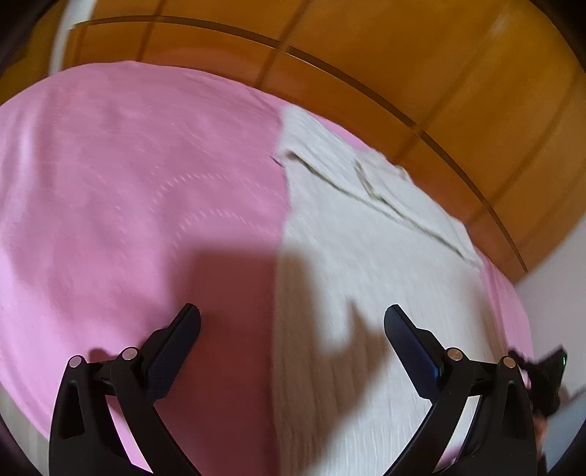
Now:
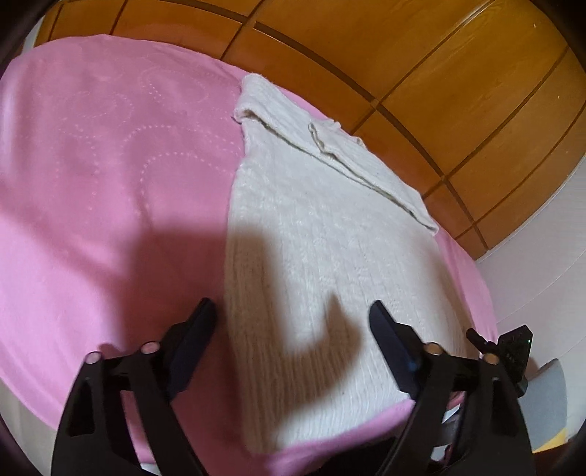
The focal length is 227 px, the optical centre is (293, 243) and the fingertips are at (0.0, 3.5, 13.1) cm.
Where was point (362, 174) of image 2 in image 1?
[411, 216]
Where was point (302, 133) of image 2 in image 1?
[348, 174]
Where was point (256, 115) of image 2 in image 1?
[299, 157]
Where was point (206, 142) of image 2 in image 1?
[246, 194]
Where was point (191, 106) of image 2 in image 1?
[228, 147]
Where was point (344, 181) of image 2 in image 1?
[393, 227]
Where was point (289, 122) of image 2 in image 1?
[334, 161]
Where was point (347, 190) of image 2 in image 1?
[396, 237]
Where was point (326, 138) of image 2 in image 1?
[372, 178]
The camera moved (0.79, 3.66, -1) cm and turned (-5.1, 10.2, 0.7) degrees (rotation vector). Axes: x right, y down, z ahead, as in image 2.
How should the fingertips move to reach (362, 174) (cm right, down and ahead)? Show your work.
Same point in image 1: (411, 216)
Lens distortion: too large to triangulate
Estimated depth: about 32.4 cm
Right of the camera: about 10.6 cm
Down from the camera: about -10.6 cm
From the fingertips = (right, down, depth) - fingertips = (10.6, -10.6, 32.4) - (0.0, 3.5, 13.1) = (10.6, -14.1, 19.3) cm
Would closing now pinch that exact spot? no
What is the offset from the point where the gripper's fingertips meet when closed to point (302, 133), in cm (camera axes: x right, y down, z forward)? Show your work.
Same point in image 1: (348, 174)
Lens distortion: too large to triangulate
Estimated depth: about 28.9 cm
Right of the camera: about 1.3 cm
Down from the camera: about -15.2 cm
From the fingertips = (right, down, depth) - fingertips = (1.3, -15.2, 28.9) - (0.0, 3.5, 13.1) = (1.3, -18.7, 15.8) cm
Would closing now pinch that exact spot? no
